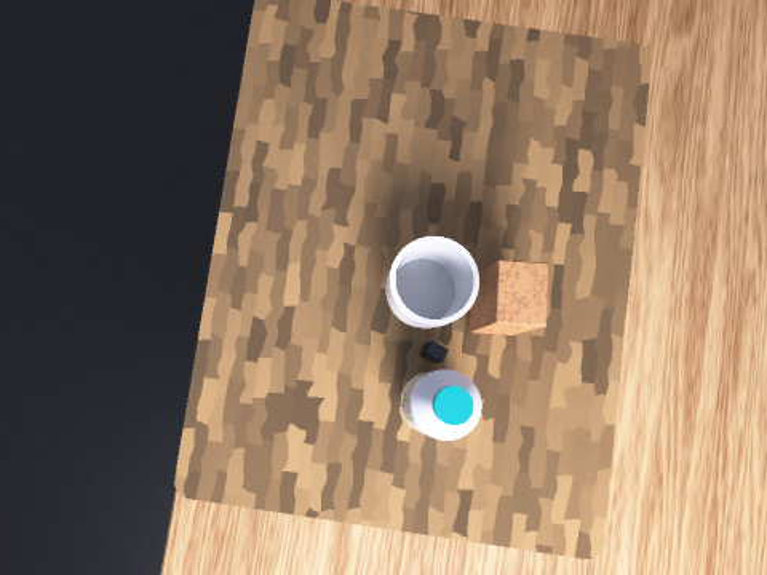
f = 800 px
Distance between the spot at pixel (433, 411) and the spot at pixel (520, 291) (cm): 11.6 centimetres
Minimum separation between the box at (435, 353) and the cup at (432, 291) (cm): 1.2 centimetres
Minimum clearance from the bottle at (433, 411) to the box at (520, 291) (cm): 4.5 centimetres
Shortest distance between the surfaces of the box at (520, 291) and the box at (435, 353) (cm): 3.3 centimetres
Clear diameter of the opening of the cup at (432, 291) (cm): 6.6 centimetres
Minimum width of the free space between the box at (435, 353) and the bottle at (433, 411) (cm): 0.7 centimetres
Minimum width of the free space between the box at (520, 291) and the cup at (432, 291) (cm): 0.8 centimetres
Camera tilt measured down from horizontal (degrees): 81°
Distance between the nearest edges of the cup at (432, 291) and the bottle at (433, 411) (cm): 3.7 centimetres
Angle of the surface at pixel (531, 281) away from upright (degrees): 90°
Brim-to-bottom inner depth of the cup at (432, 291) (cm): 7.2 centimetres
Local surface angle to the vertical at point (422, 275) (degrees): 90°
